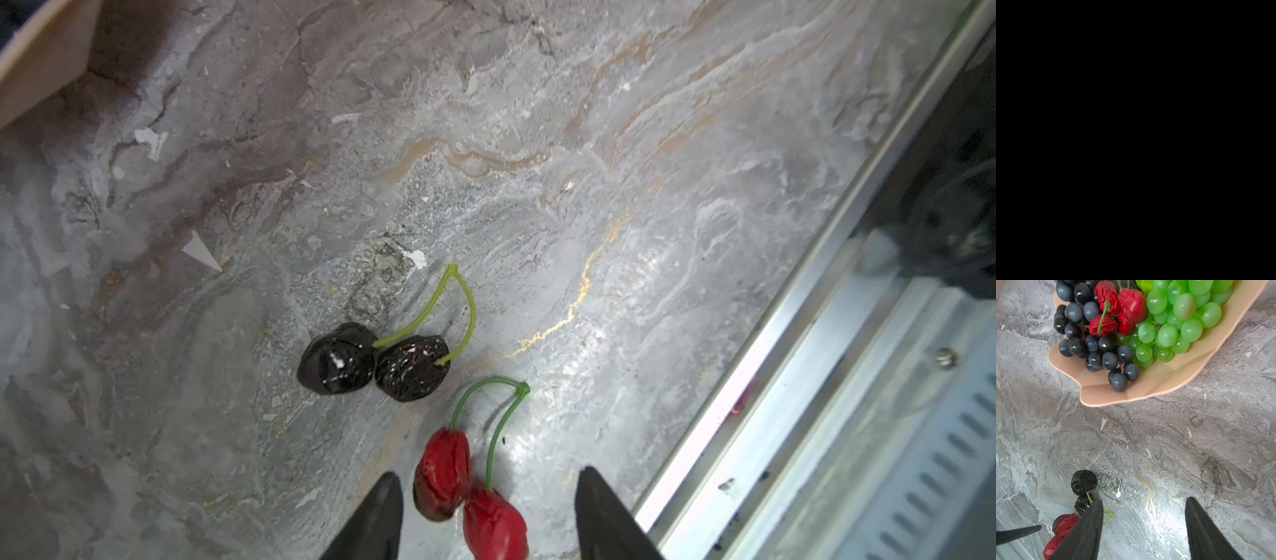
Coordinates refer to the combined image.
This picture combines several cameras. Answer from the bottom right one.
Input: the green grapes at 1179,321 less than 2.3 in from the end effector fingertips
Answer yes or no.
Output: no
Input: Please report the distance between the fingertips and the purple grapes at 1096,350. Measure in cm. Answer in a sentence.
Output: The gap from the gripper tips to the purple grapes at 1096,350 is around 15.9 cm.
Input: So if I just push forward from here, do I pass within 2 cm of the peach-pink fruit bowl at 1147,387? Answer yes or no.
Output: no
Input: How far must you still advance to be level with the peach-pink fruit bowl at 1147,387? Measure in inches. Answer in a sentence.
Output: Ignoring sideways offset, the peach-pink fruit bowl at 1147,387 is ahead of the fingertips along the tool axis by 3.8 in.
